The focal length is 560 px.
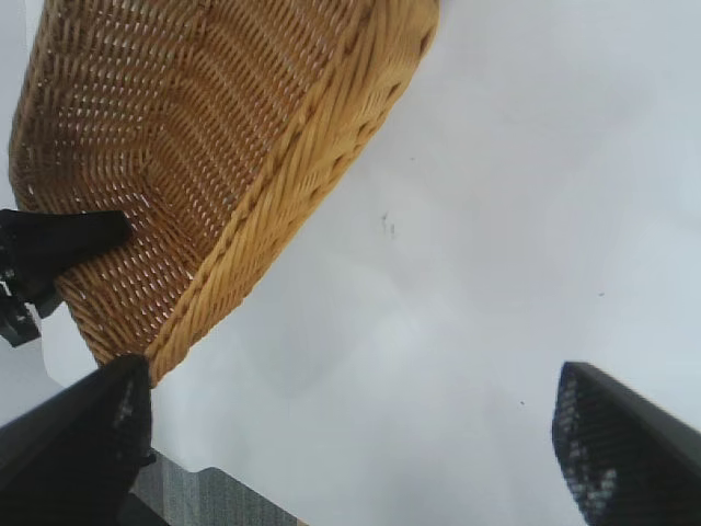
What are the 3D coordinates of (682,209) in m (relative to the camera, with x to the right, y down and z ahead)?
(0.143, -0.018, 0.247)

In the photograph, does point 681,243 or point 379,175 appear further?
point 379,175

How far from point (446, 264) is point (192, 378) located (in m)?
0.277

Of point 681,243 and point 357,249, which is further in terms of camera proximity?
point 357,249

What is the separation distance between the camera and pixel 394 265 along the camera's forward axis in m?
0.343

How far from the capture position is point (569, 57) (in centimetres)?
27.2

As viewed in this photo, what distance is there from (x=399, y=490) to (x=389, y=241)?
0.156 meters

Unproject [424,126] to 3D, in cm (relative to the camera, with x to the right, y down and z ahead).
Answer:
(4.0, -7.1, 32.3)

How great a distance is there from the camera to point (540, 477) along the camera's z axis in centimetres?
29.6

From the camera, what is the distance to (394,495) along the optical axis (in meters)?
0.357

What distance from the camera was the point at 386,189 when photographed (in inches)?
13.51

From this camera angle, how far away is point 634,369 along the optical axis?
0.264 m

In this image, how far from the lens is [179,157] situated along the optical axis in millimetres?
395

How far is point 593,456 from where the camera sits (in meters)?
0.106

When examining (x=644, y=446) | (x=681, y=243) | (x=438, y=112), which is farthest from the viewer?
(x=438, y=112)

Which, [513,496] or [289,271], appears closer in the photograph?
[513,496]

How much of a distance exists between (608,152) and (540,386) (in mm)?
121

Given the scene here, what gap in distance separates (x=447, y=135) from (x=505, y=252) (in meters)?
0.073

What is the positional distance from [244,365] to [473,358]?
19.9cm

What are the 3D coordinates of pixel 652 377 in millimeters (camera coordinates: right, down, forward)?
(136, 58, 259)

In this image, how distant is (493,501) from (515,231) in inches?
5.93

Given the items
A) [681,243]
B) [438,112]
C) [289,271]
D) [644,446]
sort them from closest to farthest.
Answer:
1. [644,446]
2. [681,243]
3. [438,112]
4. [289,271]

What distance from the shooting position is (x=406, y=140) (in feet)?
1.086
